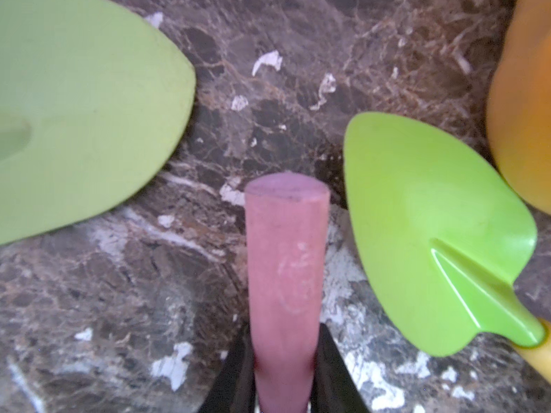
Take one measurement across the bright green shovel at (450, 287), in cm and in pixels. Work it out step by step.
Real span ≈ 6.6 cm
Edge pixels: (392, 321), (536, 239)
Span in pixels = √((536 − 392)² + (321 − 239)²) = 166 px
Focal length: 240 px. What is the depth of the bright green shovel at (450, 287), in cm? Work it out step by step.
Depth = focal length × real span / span in pixels = 240 × 6.6 / 166 = 9.5 cm
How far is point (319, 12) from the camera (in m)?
0.092
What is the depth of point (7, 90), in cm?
8.0
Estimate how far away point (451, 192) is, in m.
0.092
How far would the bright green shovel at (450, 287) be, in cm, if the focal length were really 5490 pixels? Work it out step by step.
Depth = focal length × real span / span in pixels = 5490 × 6.6 / 166 = 218.3 cm
